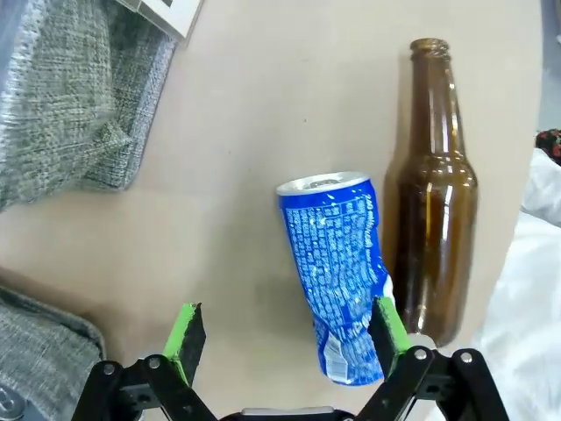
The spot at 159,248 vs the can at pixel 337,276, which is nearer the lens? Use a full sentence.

Of the can at pixel 337,276 and the spot at 159,248, the one nearer the lens is the can at pixel 337,276.

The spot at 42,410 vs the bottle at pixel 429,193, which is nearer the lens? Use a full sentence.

Of the bottle at pixel 429,193 and the spot at 42,410, the one nearer the lens is the spot at 42,410.

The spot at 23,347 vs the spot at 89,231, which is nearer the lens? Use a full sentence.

Of the spot at 89,231 and the spot at 23,347, the one nearer the lens is the spot at 23,347.

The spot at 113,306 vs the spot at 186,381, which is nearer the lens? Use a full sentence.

Of the spot at 186,381 and the spot at 113,306, the one nearer the lens is the spot at 186,381.

